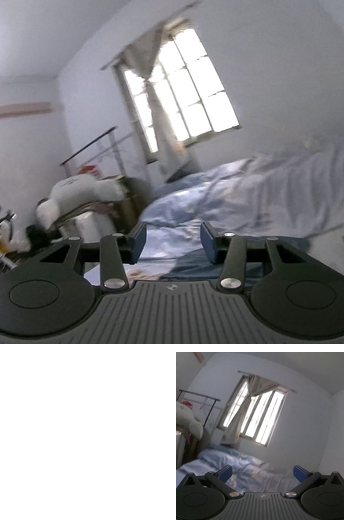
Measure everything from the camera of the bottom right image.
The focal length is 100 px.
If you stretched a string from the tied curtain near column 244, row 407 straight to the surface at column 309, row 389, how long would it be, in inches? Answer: 56.9 inches
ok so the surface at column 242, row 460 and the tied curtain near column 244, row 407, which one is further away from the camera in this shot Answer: the tied curtain near column 244, row 407
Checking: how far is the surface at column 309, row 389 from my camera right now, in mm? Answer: 1718 millimetres
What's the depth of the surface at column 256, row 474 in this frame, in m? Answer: 1.065 metres
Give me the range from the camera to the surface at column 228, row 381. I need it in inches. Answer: 62.2 inches
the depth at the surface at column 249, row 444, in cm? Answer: 155.5 centimetres
